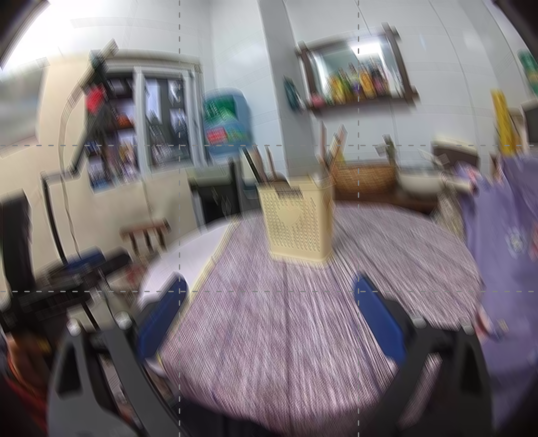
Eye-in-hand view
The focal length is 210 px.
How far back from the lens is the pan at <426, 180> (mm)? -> About 659 mm from the camera.
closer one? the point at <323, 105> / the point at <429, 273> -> Pretty sure it's the point at <429, 273>.
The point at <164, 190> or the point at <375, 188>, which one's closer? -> The point at <375, 188> is nearer.
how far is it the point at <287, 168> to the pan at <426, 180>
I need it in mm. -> About 733 mm apart.
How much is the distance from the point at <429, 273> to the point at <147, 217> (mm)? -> 1174 mm or so.
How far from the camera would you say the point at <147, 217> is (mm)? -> Depth: 974 mm.
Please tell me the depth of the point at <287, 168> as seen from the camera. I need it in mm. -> 1136 mm.
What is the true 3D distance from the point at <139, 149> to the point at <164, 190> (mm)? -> That's roughly 280 mm.
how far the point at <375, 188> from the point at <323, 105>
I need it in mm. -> About 690 mm, straight-line.
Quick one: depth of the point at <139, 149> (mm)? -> 929 mm from the camera.
